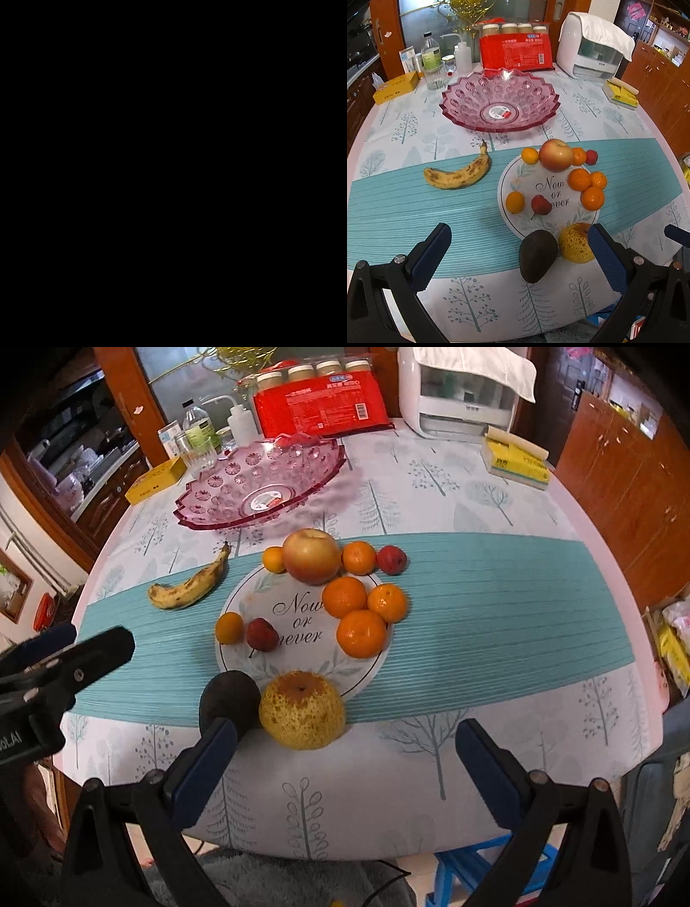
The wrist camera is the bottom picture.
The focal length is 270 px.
the depth at the surface at column 135, row 760 in centimetres? Digits only.
23.0
Let me know the depth of the dark avocado at column 230, row 701. I need it in centimetres. Digits only.
20.5
I'm wondering how far the white round mat at column 302, row 623 is from the yellow pear at column 302, row 710. I need it in centimetres. Digits only.
11.9
